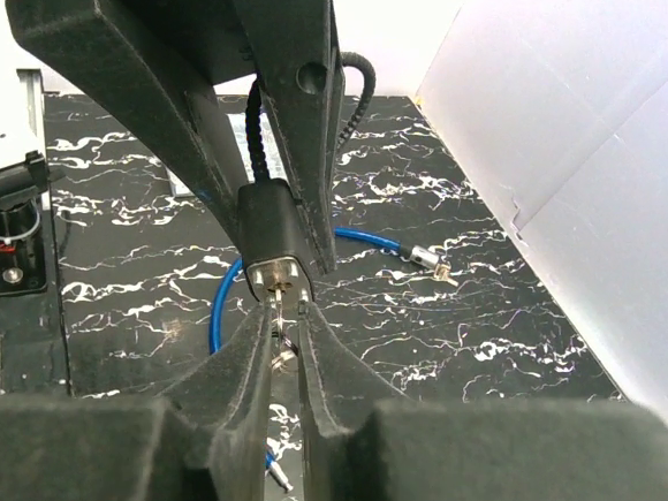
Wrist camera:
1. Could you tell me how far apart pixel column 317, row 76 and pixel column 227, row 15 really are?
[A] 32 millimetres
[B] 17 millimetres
[A] 32 millimetres
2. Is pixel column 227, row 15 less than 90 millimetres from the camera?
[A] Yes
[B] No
[B] No
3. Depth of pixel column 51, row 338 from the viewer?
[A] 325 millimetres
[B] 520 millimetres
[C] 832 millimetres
[B] 520 millimetres
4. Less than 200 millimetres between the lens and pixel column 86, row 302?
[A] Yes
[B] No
[B] No
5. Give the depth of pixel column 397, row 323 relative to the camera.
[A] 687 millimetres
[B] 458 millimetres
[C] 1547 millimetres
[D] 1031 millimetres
[A] 687 millimetres
